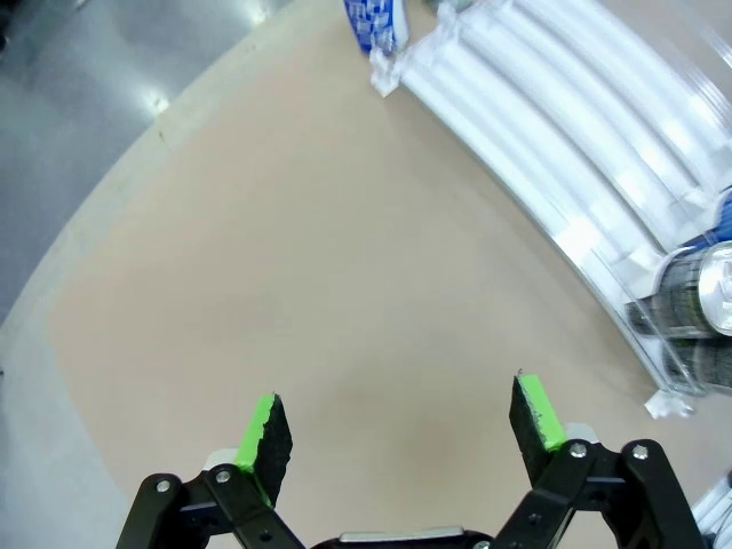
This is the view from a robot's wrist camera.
Report the depth value at the surface at (x=512, y=76).
31.5 cm
Which is farther out, the surface at (x=710, y=386) or the surface at (x=324, y=321)?
the surface at (x=324, y=321)
How far does the surface at (x=245, y=332) sit from the surface at (x=58, y=458)?
175.4 cm
Please report the distance between the lens and the surface at (x=469, y=237).
31.8 cm
Quick one: the surface at (x=245, y=332) or the surface at (x=58, y=458), which is farther out from the camera?
the surface at (x=58, y=458)
How far off is the surface at (x=379, y=435) from whoever took this picture?
31.8 cm
